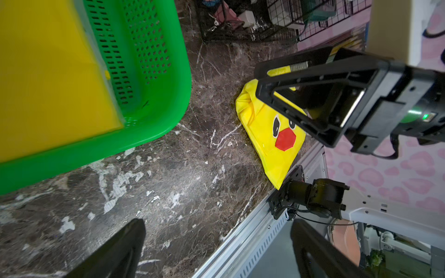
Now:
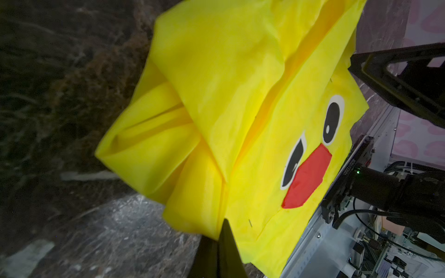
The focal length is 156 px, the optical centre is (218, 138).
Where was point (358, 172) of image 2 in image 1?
[290, 182]
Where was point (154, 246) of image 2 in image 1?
[175, 159]
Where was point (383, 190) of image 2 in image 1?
[302, 191]
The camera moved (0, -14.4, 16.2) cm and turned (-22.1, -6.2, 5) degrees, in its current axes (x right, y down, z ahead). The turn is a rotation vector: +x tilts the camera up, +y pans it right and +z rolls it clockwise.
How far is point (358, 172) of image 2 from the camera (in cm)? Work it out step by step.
Match in image 1: (290, 182)
Lens distortion: small
Without the rotation = (290, 182) rotated by (22.1, 6.2, -5) degrees = (311, 114)
Disparity in y = 114 - 172 = -58 px
Pixels from centre = 114 - 138 = -24 px
Depth = (focal length * move down - pixels from centre * move ahead) / disparity = (156 * (-14.4) - (-24) * 16.2) / (-58) = (-2246.4 - (-388.8)) / (-58) = -1857.6 / (-58) = 32.0 cm
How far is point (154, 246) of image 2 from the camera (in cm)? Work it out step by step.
Match in image 1: (175, 159)
Lens distortion: small, but non-square pixels can throw off triangulation
Depth ≈ 11.5 cm
